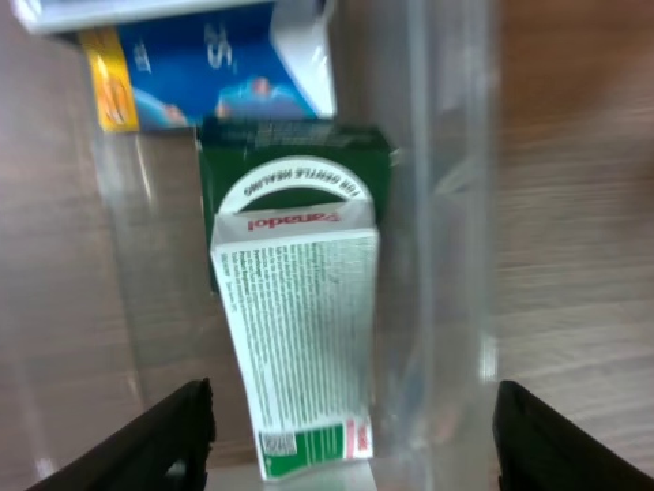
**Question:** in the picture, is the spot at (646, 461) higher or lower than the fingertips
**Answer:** lower

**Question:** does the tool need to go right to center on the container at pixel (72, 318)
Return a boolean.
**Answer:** false

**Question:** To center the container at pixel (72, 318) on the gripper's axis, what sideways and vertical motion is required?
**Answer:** left 12.1 cm / down 3.8 cm

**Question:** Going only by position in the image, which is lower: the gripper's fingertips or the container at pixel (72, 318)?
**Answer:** the gripper's fingertips

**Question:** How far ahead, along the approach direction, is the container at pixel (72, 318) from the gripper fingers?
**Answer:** 8.4 cm

